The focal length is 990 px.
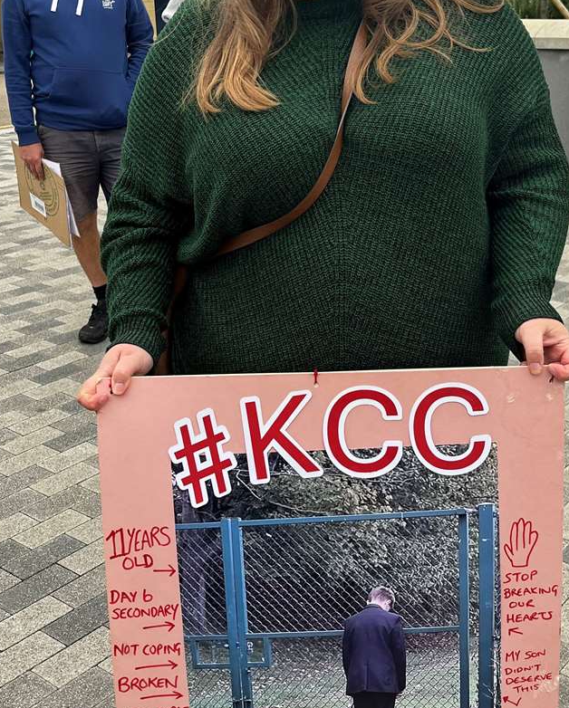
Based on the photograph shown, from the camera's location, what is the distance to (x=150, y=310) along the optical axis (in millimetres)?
1763

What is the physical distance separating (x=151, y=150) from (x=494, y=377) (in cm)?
71

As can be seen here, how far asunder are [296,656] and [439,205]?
768 mm

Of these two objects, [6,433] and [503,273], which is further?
[6,433]

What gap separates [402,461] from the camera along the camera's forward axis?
154 centimetres

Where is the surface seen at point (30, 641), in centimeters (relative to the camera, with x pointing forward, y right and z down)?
(285, -73, 82)

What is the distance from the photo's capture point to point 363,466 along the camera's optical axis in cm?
154

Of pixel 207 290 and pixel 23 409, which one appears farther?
pixel 23 409

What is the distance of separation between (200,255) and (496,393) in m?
0.57

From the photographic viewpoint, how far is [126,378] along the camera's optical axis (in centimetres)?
156

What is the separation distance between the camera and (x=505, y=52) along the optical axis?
1.68 meters

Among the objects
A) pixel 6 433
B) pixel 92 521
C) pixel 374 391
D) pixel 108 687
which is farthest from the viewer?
pixel 6 433

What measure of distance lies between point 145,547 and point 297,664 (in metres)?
0.31

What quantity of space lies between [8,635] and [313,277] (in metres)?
1.75

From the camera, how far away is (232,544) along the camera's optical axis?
1.55 meters

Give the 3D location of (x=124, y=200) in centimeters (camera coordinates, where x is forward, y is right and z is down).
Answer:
(181, -29, -28)

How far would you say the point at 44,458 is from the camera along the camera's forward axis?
3.90 metres

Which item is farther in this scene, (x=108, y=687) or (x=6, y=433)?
(x=6, y=433)

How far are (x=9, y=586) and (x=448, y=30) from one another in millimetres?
2227

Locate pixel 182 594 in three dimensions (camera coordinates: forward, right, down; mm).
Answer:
(1614, -165, 391)

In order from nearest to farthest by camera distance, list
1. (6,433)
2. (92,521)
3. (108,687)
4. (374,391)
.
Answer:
(374,391)
(108,687)
(92,521)
(6,433)

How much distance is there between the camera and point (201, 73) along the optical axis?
1671mm

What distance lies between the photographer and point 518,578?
162cm
